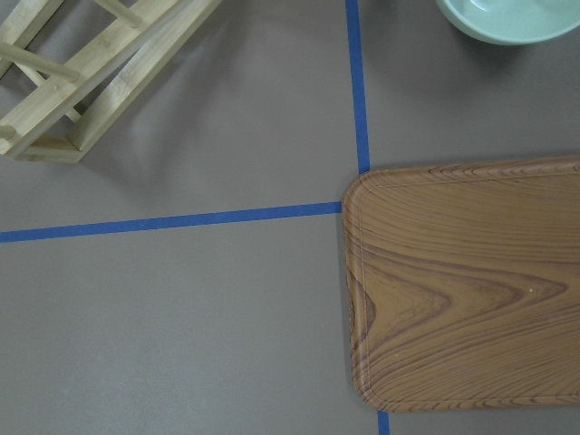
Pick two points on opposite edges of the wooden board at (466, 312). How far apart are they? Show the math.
Physical span: about 21.4 cm
Opposite edges: (460, 166), (471, 408)
Span in pixels = sqrt((471 - 460)^2 + (408 - 166)^2) = 242 px
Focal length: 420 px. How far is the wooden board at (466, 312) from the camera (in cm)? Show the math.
Depth = focal length * physical span / span in pixels = 420 * 21.4 / 242 = 37.1 cm
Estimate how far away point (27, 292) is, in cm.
40.6
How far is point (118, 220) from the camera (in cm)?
39.1
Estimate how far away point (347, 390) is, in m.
0.391
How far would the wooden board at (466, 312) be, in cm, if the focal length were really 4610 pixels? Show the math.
Depth = focal length * physical span / span in pixels = 4610 * 21.4 / 242 = 407.7 cm
